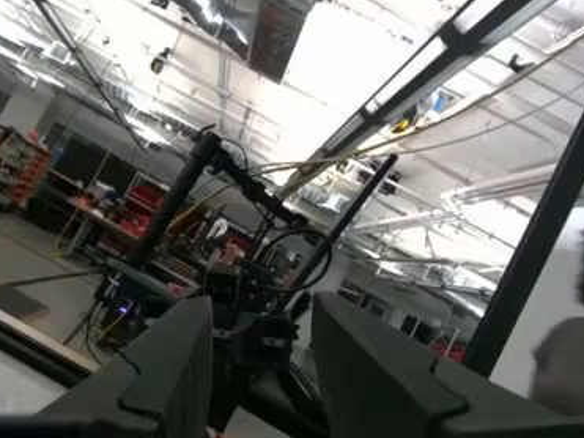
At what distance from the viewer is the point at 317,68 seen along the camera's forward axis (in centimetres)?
393.4

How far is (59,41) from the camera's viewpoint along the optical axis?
4466mm

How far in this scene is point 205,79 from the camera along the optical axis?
452.7 centimetres

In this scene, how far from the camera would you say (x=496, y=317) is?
764 millimetres

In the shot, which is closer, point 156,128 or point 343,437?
point 343,437

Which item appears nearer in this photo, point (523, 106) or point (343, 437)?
point (343, 437)

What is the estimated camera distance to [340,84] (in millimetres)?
3970

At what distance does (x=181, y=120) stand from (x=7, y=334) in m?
4.353

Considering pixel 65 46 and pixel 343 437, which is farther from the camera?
pixel 65 46

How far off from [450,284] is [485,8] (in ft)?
9.611

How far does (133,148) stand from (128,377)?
497.3 cm

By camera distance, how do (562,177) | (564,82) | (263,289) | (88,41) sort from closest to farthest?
(263,289) < (562,177) < (564,82) < (88,41)

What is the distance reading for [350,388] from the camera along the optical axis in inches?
3.31

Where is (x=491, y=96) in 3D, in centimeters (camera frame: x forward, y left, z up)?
(317.8, -115.2, 71.5)

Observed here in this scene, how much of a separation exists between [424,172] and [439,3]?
1.609 metres

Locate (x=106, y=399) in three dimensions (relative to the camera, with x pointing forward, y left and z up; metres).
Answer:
(0.058, 0.022, -0.022)

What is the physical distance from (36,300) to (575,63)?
3.159m

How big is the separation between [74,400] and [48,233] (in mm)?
4738

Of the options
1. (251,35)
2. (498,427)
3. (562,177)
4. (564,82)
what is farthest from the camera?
(251,35)

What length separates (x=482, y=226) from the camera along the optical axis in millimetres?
4313

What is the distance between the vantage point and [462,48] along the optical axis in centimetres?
247.7

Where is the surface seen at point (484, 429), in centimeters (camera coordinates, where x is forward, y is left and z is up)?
(5.4, -1.9, -2.1)

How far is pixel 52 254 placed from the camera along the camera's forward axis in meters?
3.837
